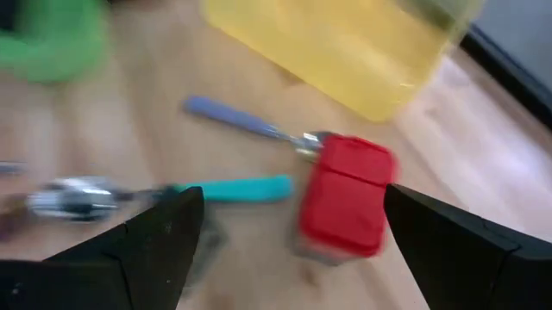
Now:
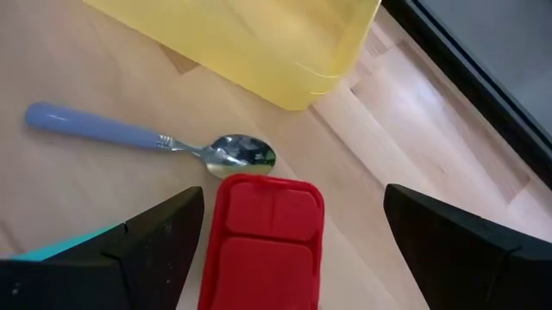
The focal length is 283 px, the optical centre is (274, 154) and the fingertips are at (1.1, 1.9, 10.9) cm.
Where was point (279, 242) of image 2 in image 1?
[364, 181]
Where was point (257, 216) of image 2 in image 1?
[349, 162]
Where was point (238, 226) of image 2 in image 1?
[335, 166]
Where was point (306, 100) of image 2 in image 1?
[387, 111]
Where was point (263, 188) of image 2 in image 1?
[354, 146]
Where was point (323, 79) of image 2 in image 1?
[400, 89]
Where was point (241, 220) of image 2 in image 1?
[338, 163]
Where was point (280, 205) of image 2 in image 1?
[365, 159]
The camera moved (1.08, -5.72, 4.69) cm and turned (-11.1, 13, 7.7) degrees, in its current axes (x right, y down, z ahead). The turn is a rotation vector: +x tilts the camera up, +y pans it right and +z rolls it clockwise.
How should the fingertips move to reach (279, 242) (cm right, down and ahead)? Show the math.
Same point in image 1: (364, 181)
Lens distortion: small
With the camera's turn undone = (364, 181) rotated by (11.1, -13, -7.7) degrees = (296, 118)
Disparity in y = 118 - 242 = -124 px
Pixels from centre = 118 - 154 = -36 px
Depth = (focal length * move down - pixels from centre * move ahead) / disparity = (283 * (-5.72) - (-36) * 4.69) / (-124) = (-1618.76 - (-168.84)) / (-124) = -1449.92 / (-124) = 11.7 cm
Right of the camera = (x - centre x) * depth / focal length = (279 - 274) * 11.7 / 283 = 0.2 cm
Down from the camera = (y - centre y) * depth / focal length = (242 - 154) * 11.7 / 283 = 3.6 cm
From the fingertips = (right, down, depth) - fingertips = (0.2, 3.6, 11.7) - (1.1, 1.9, 10.9) = (-0.9, 1.7, 0.8) cm
Between the fingers? no
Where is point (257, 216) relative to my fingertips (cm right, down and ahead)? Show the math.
Same point in image 1: (349, 162)
Lens distortion: small
With the camera's turn undone = (349, 162) rotated by (11.1, -13, -7.7) degrees = (280, 102)
Disparity in y = 102 - 216 = -114 px
Pixels from centre = 102 - 154 = -52 px
Depth = (focal length * move down - pixels from centre * move ahead) / disparity = (283 * (-5.72) - (-52) * 4.69) / (-114) = (-1618.76 - (-243.88)) / (-114) = -1374.88 / (-114) = 12.1 cm
Right of the camera = (x - centre x) * depth / focal length = (257 - 274) * 12.1 / 283 = -0.7 cm
Down from the camera = (y - centre y) * depth / focal length = (216 - 154) * 12.1 / 283 = 2.7 cm
From the fingertips = (right, down, depth) - fingertips = (-0.7, 2.7, 12.1) - (1.1, 1.9, 10.9) = (-1.8, 0.8, 1.2) cm
Between the fingers? maybe
